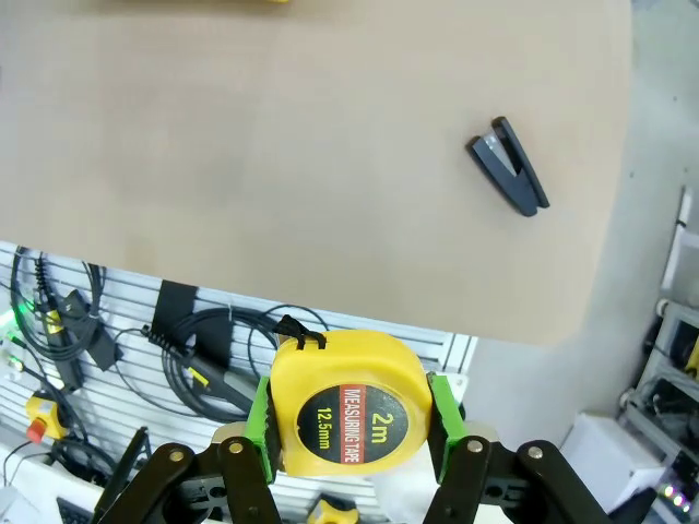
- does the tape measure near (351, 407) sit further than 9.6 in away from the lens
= No.
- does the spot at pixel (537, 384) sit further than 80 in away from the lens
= No.
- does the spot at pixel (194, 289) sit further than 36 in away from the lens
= No.
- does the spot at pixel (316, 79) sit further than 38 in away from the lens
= No.
